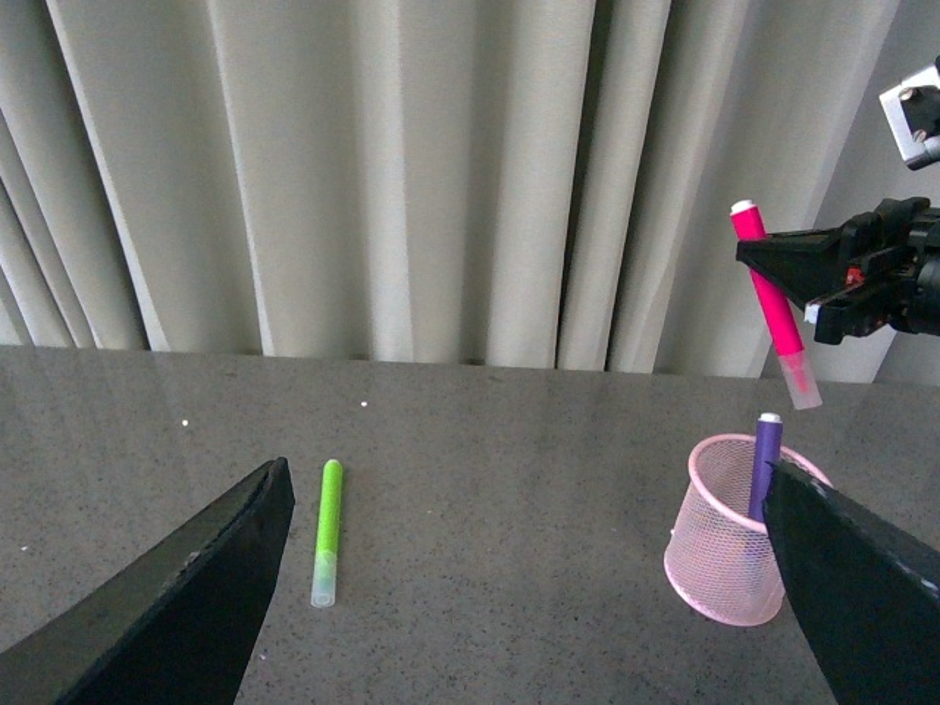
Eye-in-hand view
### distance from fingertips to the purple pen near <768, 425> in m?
My estimate: 0.35 meters.

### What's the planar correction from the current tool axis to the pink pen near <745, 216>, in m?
Aligning the claw with the pink pen near <745, 216> in gripper coordinates takes 0.14 meters to the right and 0.02 meters down.

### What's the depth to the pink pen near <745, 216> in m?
Looks like 0.32 meters.

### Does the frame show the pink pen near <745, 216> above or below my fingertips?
The pink pen near <745, 216> appears above the fingertips in the frame.

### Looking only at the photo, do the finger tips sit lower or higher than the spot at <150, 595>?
In the photo, the finger tips appear higher than the spot at <150, 595>.

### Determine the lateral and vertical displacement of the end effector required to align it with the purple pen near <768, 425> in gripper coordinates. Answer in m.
Shift 0.19 meters to the right and 0.16 meters down.

